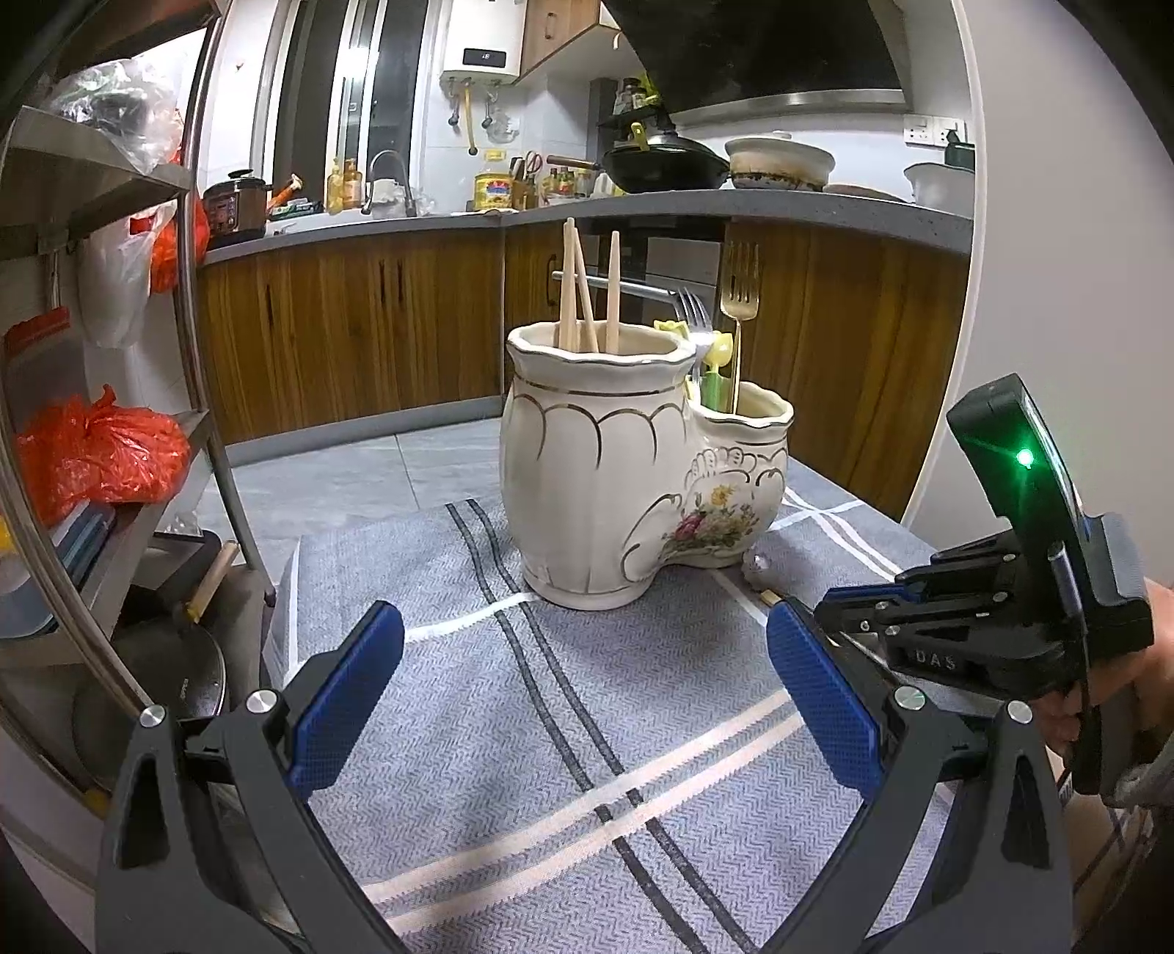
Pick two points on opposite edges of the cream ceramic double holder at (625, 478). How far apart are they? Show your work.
Real size ~ 14.1 cm
Edge pixels: (634, 599), (653, 329)
Size in the image = sqrt((653 - 634)**2 + (599 - 329)**2) = 271 px
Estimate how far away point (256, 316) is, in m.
1.124
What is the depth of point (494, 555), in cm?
26.2
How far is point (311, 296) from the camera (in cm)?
119.8
